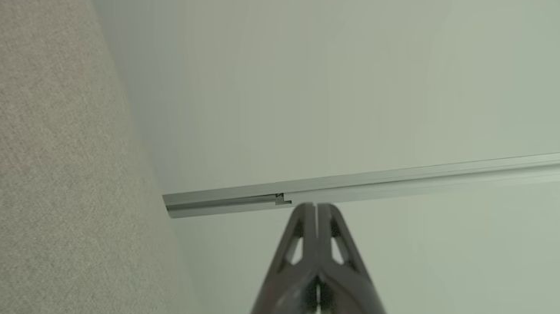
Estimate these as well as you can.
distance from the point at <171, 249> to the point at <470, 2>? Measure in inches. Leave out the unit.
23
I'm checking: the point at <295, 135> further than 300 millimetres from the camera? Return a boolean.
True
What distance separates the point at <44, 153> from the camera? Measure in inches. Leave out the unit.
10
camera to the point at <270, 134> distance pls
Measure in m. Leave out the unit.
0.73
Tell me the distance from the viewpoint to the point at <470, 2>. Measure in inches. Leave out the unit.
24
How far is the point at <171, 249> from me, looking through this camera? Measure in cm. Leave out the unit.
45
